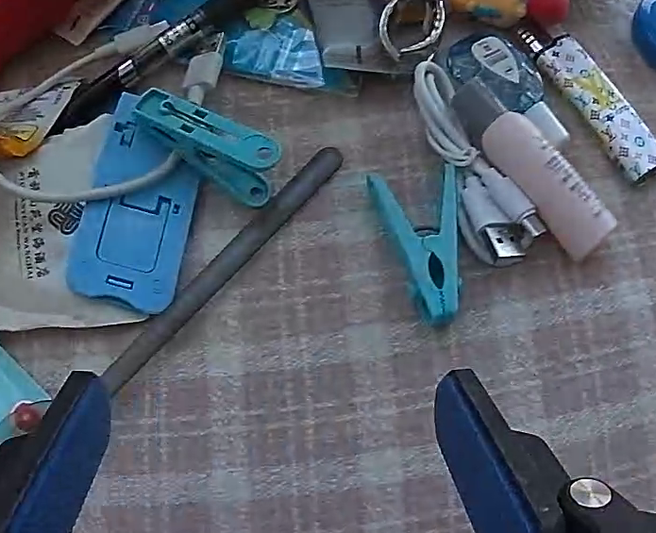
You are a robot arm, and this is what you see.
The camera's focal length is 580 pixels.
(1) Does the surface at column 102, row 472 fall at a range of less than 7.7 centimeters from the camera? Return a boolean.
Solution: false
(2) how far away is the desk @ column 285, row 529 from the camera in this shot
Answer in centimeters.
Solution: 16.0 centimeters
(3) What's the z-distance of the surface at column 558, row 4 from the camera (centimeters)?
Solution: 20.4 centimeters
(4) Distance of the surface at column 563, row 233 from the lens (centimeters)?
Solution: 17.8 centimeters
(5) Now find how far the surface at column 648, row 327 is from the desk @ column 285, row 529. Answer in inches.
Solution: 5.4 inches
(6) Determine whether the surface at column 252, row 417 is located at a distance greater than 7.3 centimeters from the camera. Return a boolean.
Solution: true
